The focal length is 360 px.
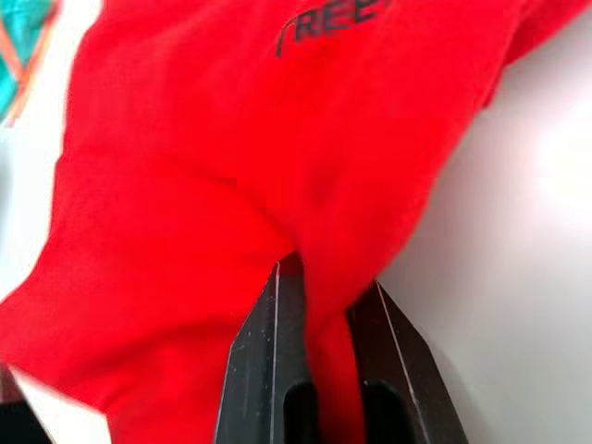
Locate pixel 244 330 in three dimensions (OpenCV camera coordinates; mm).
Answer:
(-10, 21, 67)

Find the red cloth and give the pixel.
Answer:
[232,139]

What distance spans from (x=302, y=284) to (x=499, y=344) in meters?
0.043

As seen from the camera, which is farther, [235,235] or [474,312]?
[235,235]

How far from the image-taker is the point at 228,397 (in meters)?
0.057

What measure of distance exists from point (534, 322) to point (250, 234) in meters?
0.071

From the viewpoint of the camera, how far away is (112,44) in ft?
0.596

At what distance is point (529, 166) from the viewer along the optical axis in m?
0.076

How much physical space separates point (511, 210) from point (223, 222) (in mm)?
77

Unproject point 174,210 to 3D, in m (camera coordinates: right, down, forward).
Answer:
(-0.042, -0.003, 0.125)

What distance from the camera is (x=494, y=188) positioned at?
78mm

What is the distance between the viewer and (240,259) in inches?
4.11

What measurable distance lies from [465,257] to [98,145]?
0.161 m

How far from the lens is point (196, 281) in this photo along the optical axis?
0.362 ft

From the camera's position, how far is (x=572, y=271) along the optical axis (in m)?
0.070

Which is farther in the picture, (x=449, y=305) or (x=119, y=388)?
(x=119, y=388)

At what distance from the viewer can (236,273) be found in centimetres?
10.4

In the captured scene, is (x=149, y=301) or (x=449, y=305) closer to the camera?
(x=449, y=305)
